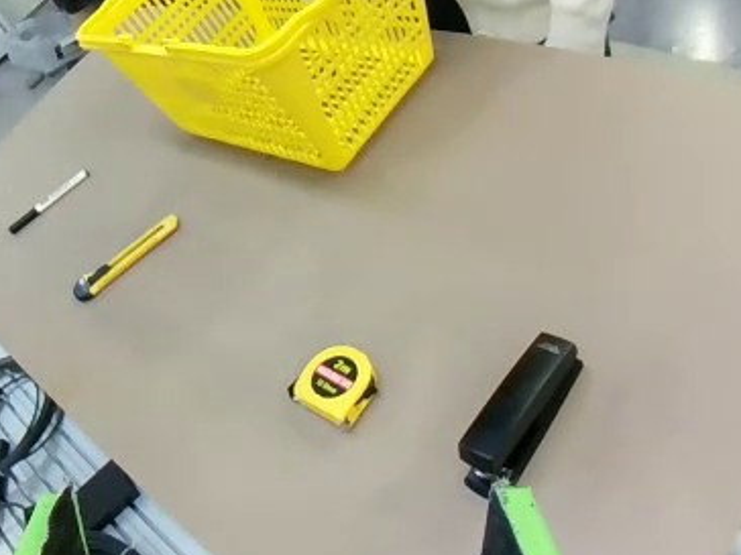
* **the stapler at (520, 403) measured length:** 12.0 centimetres.
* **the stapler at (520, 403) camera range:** 46.4 centimetres.
